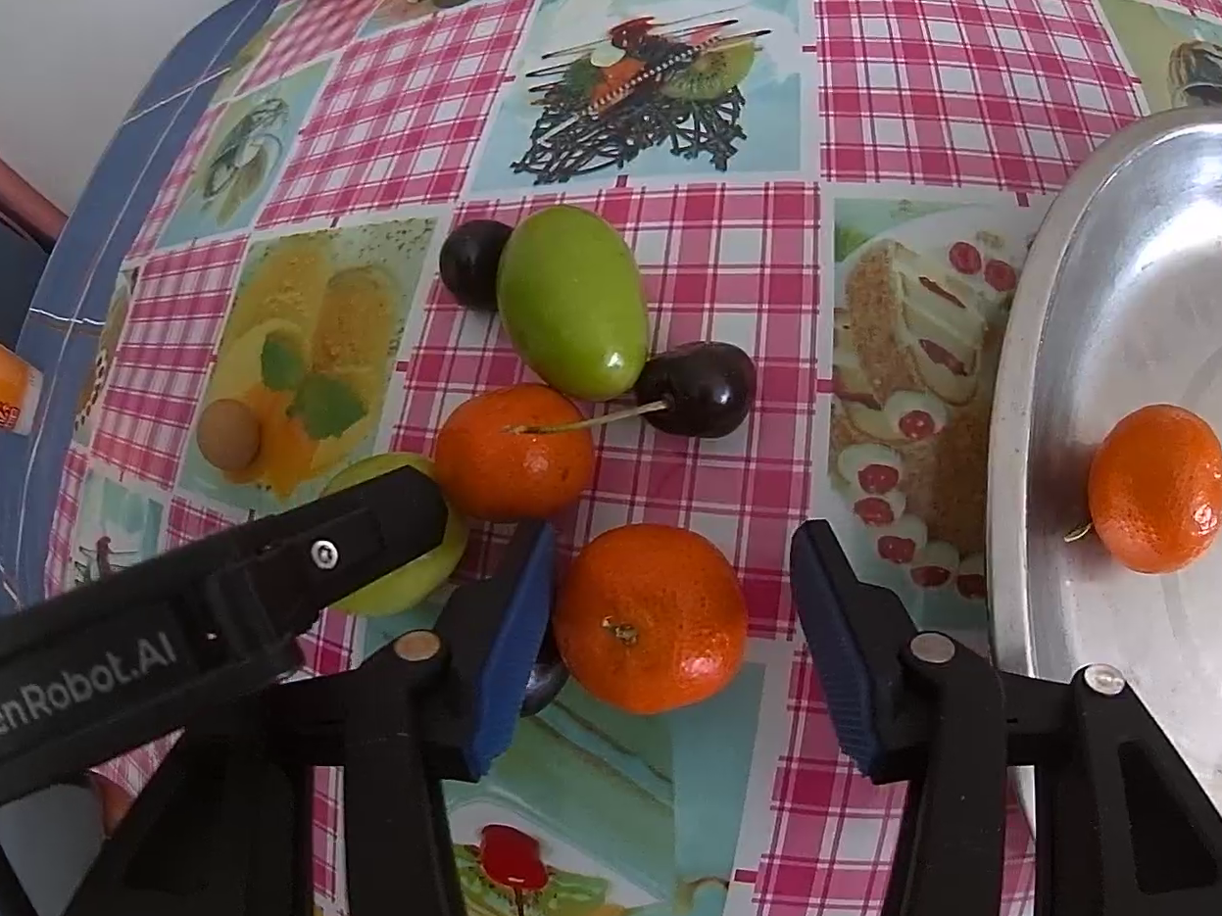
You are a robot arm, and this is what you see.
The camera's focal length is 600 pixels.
If this photo were flipped upside down, would the green apple-like fruit at pixel (398, 591) appear below the green mango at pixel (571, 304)?
a: yes
b: no
b
Compared with the spot now at the image centre, does the green apple-like fruit at pixel (398, 591) slip out of the picture later or earlier when the camera turns right?
a: later
b: earlier
b
